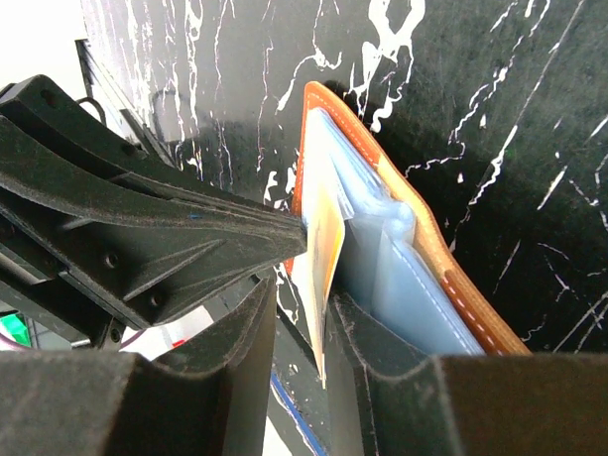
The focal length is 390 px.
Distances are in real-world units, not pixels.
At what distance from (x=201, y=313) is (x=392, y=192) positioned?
1.139 ft

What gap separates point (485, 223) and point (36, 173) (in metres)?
0.137

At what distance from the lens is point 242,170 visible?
23.3 centimetres

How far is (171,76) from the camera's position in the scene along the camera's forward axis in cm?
29.4

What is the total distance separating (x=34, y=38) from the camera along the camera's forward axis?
547 millimetres

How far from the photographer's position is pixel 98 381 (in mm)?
31

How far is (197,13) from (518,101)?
0.651 ft

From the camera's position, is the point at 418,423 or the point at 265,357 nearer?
the point at 418,423

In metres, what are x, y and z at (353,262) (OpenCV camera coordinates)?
(0.016, 0.011, 0.126)

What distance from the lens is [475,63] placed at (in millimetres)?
99

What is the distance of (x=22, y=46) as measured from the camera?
0.545m

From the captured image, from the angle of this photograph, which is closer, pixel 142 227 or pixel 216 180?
pixel 142 227

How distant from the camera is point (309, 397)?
252 millimetres

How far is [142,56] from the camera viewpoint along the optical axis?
1.124 feet

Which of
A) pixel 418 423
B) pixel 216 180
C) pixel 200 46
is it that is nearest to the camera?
pixel 418 423

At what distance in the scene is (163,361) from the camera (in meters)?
0.069

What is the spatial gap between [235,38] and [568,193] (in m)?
0.170

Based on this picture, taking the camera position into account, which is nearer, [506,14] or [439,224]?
[506,14]

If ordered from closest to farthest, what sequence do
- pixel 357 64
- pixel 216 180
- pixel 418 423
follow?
pixel 418 423
pixel 357 64
pixel 216 180

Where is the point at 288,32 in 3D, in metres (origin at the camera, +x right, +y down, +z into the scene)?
(-0.007, -0.081, 0.161)

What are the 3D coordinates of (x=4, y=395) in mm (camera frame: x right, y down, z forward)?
(-24, 13, 30)

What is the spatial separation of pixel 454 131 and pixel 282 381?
23.1 centimetres

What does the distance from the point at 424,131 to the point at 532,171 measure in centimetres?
3.4
